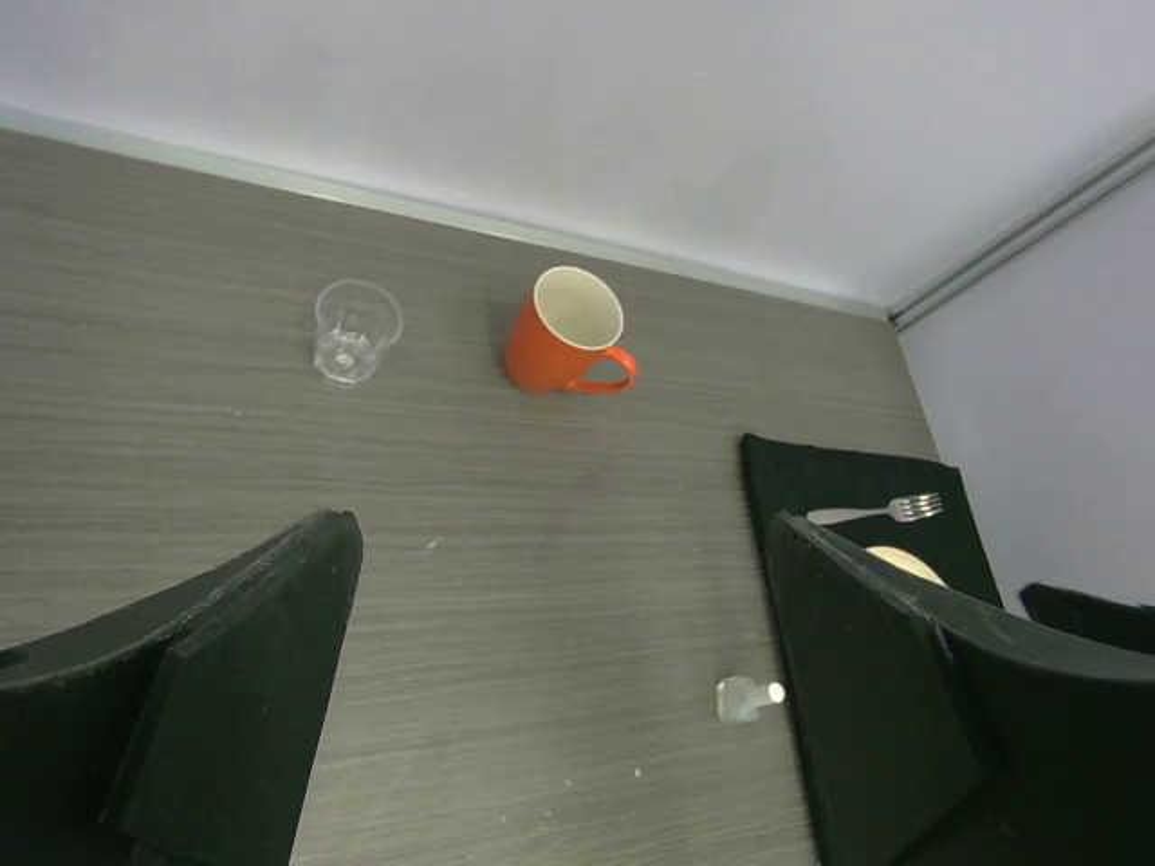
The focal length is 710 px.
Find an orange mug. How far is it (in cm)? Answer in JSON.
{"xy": [571, 320], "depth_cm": 63.3}
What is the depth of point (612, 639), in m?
0.59
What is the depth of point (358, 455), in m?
0.56
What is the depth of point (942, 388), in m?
0.96
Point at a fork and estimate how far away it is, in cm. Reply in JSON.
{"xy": [908, 509], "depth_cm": 81.4}
